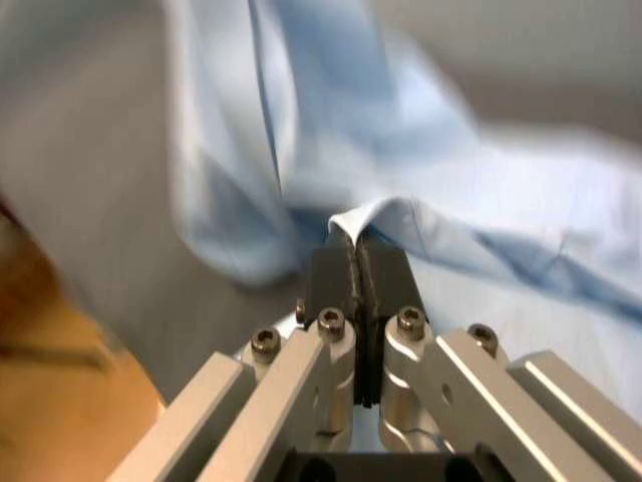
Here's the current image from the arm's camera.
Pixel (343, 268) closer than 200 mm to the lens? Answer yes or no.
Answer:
Yes.
